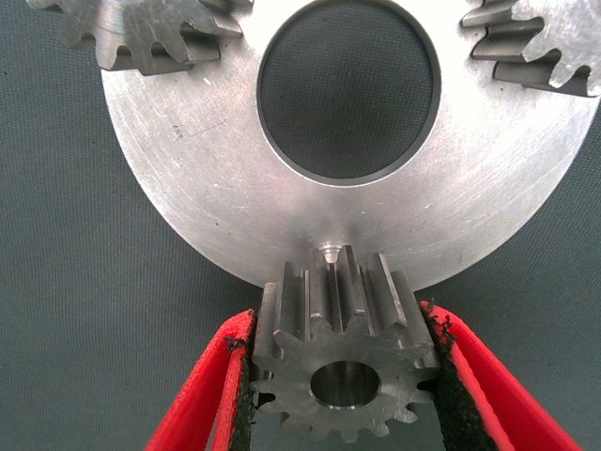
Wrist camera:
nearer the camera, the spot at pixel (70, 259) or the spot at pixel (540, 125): the spot at pixel (540, 125)
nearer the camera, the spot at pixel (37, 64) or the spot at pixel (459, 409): the spot at pixel (459, 409)
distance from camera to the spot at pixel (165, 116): 105 mm
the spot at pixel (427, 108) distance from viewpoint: 108 mm
